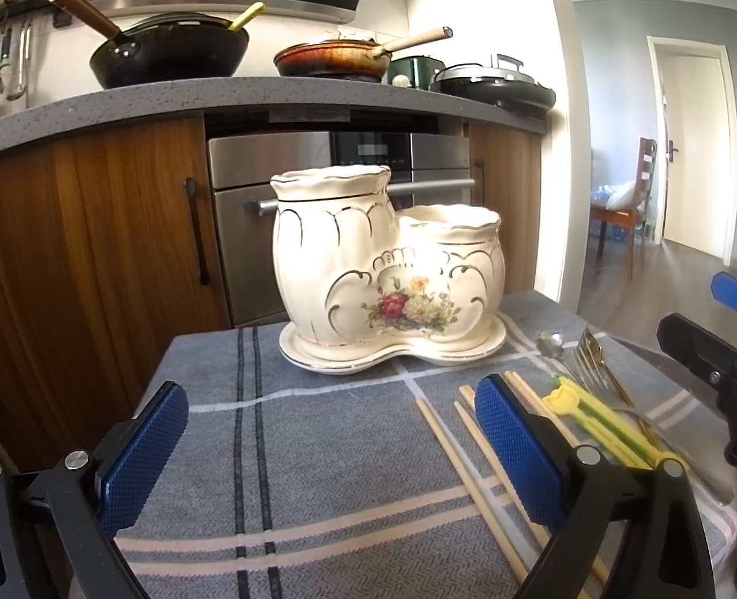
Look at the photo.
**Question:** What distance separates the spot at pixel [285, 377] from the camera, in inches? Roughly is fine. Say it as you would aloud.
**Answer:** Eleven inches.

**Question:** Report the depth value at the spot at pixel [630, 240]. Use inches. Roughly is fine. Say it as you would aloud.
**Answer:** Sixty-nine inches.

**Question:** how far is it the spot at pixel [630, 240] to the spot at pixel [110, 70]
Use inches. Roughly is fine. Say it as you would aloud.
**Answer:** Ninety-eight inches.

